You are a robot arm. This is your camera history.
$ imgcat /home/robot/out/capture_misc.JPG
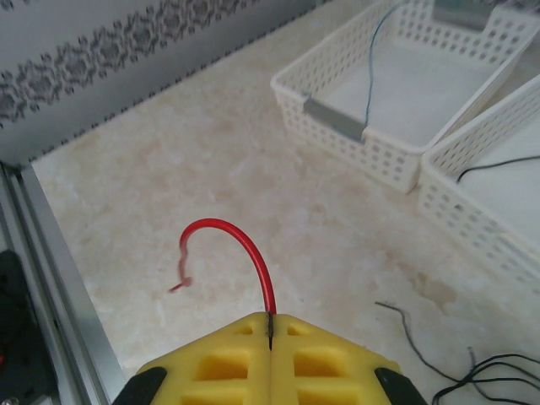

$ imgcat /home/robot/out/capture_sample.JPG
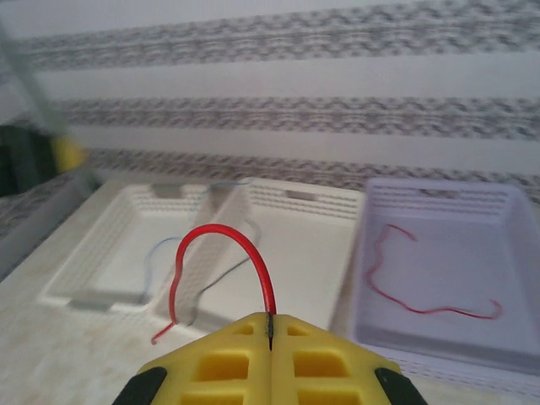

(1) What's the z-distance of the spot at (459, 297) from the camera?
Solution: 50.9 cm.
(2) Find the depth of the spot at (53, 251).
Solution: 73.8 cm.
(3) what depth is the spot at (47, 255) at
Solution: 73.2 cm.
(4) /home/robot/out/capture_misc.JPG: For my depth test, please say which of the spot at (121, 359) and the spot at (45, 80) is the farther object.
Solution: The spot at (45, 80).
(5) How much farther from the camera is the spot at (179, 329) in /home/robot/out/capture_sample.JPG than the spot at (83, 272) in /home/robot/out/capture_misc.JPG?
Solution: 7.4 cm.
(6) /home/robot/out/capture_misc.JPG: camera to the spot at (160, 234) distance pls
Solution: 39.9 cm.
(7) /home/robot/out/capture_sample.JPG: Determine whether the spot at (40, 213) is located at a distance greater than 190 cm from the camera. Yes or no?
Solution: No.
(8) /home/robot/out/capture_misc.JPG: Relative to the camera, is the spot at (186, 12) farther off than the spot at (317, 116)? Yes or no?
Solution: Yes.
